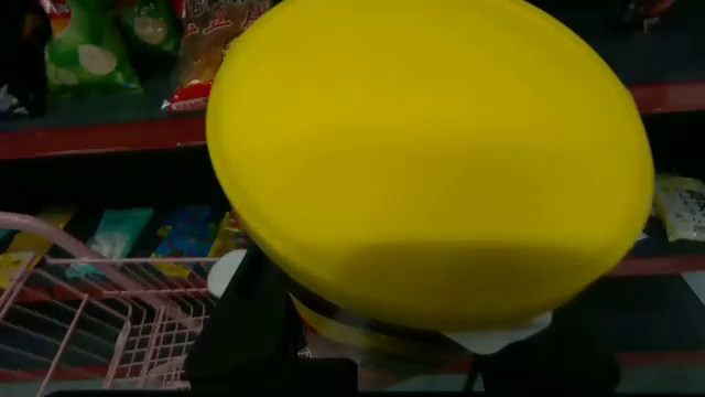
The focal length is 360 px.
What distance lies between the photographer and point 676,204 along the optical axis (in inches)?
32.58

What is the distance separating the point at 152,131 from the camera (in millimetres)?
529

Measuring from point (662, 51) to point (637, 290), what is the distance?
91.7 centimetres

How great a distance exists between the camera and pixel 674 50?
0.535 metres

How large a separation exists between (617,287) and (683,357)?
23.5cm

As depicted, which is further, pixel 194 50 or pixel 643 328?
pixel 643 328

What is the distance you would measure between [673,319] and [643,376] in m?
0.197

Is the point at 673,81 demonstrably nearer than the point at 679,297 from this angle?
Yes

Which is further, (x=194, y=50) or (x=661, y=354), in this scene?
(x=661, y=354)

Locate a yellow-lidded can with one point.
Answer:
(430, 154)

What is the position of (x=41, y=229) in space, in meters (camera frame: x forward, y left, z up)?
(0.538, 0.470, -0.040)

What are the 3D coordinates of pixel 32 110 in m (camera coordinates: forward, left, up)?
(0.590, 0.530, 0.153)

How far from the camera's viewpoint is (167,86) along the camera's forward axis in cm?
61.1

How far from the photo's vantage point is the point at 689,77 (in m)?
0.482

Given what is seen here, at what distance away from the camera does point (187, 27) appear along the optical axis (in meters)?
0.571

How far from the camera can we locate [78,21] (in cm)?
56.7

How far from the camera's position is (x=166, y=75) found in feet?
2.082

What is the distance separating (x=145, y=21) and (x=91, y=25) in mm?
88
